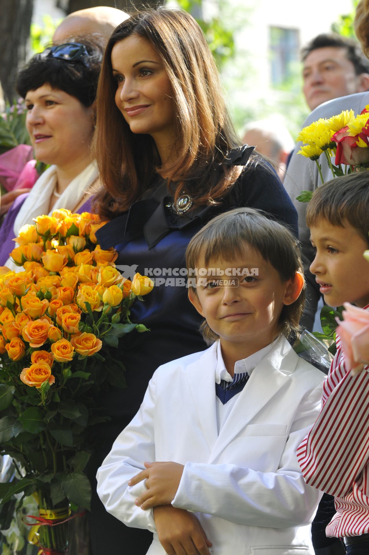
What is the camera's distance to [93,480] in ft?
15.0

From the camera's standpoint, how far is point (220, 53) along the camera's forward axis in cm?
2019

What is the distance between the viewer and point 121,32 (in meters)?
4.80

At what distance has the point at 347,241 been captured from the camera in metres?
3.11

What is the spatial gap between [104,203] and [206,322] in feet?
3.63

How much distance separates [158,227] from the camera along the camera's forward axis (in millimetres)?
4520

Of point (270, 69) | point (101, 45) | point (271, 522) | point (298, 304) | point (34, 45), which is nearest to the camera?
point (271, 522)

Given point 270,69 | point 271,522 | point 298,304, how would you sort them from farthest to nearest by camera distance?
1. point 270,69
2. point 298,304
3. point 271,522

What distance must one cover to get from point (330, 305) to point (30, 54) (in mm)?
8895

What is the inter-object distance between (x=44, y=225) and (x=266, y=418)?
5.24 feet

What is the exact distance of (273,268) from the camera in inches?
146

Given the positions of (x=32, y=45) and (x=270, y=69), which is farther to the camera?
(x=270, y=69)

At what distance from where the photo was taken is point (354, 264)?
3.09 m

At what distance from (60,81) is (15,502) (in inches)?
79.5

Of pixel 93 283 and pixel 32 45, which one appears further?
pixel 32 45

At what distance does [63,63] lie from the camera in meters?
6.01

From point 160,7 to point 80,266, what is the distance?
1135mm

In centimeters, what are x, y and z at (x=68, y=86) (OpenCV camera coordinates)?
(-52, -86, 600)

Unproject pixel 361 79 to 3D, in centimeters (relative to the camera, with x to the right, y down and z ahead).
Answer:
(116, -129, 870)

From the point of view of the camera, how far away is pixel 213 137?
4.68 metres

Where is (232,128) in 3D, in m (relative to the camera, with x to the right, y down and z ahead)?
(0.18, -0.55, 4.92)

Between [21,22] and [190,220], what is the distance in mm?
7078
